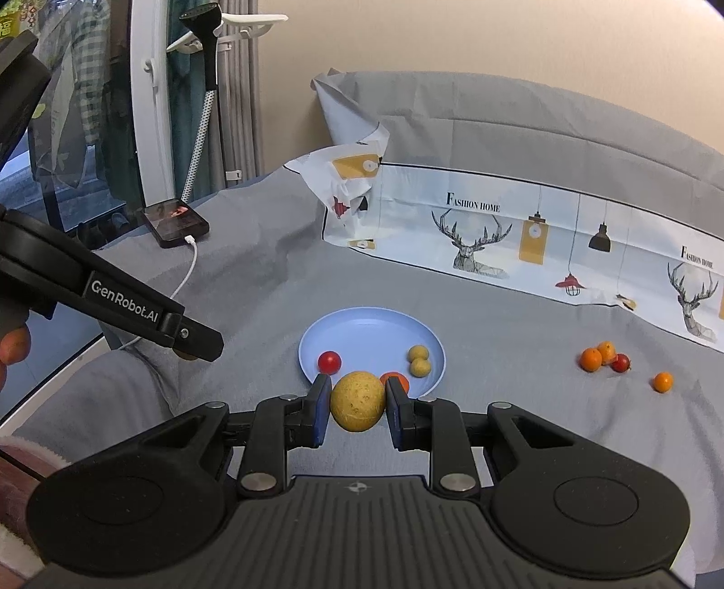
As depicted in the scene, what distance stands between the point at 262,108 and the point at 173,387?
1.043 m

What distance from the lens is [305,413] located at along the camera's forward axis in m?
0.100

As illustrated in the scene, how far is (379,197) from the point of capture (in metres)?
0.798

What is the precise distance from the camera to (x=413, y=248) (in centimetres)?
74.9

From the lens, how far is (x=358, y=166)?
74.0cm

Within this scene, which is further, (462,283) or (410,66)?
(410,66)

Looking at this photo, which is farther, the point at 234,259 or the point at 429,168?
the point at 429,168

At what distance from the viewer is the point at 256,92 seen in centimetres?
97.3

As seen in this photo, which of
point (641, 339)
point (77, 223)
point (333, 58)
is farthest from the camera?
point (77, 223)

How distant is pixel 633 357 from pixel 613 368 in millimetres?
71

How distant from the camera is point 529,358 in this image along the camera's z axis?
0.464 m

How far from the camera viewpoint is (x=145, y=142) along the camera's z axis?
902 millimetres

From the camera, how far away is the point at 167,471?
0.177 ft

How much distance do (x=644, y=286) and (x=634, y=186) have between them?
0.231 m

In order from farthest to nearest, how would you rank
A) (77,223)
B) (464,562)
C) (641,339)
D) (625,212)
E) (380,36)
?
(77,223) > (380,36) > (625,212) > (641,339) > (464,562)

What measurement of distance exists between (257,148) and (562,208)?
992 mm

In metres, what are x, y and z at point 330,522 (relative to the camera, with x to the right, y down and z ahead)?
(-0.005, 0.036, 0.047)

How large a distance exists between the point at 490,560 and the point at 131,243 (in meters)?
0.495

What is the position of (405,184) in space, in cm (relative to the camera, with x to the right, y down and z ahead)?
(10.7, -28.2, 76.0)

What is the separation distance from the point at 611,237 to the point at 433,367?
1.784 ft

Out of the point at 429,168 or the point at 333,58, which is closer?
the point at 429,168

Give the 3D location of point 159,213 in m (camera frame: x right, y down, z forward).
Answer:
(-0.319, -0.144, 0.456)

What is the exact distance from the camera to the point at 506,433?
74mm
